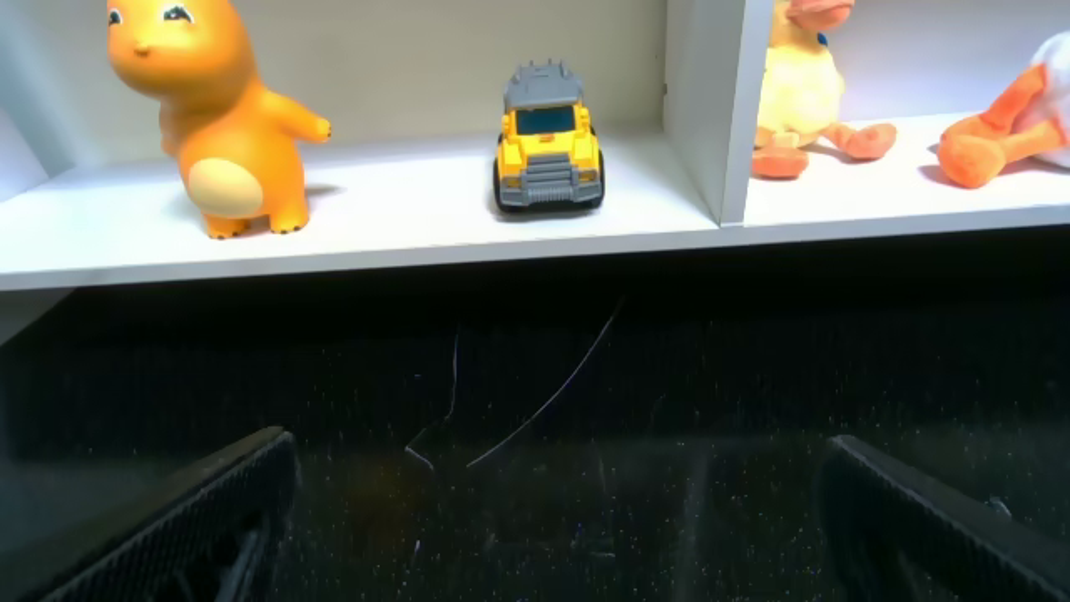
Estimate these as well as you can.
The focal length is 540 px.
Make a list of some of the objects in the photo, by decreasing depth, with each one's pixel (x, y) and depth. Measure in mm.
1. yellow plush duck: [803, 87]; 319 mm
2. orange dinosaur figurine: [231, 137]; 289 mm
3. yellow toy truck: [549, 153]; 286 mm
4. orange dinosaur figurine: [1032, 119]; 285 mm

